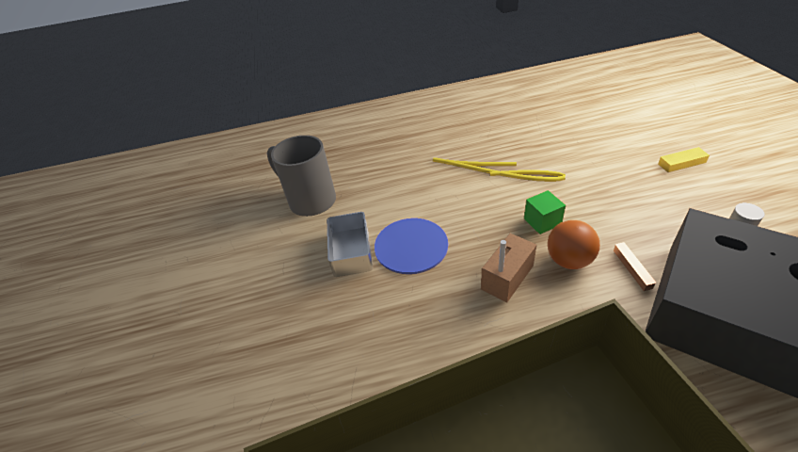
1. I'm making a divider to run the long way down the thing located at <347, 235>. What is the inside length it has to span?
about 76mm
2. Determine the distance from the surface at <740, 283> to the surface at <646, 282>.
about 87mm
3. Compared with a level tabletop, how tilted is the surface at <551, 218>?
about 90 deg
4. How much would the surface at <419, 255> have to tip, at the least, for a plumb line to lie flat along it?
about 90 deg
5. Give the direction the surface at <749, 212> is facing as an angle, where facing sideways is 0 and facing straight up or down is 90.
about 90 deg
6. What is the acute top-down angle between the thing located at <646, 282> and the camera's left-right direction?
about 79 deg
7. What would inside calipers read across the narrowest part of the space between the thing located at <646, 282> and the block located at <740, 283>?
about 4mm
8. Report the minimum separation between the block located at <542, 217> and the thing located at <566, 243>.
about 24mm
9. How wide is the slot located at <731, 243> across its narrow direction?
about 16mm
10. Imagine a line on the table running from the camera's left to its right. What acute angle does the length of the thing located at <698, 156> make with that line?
about 14 deg
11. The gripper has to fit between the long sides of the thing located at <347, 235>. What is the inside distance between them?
about 47mm
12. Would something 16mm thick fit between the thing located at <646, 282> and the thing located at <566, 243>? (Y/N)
Y
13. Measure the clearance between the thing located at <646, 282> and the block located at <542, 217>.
about 69mm
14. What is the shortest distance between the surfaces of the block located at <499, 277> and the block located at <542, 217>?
about 52mm
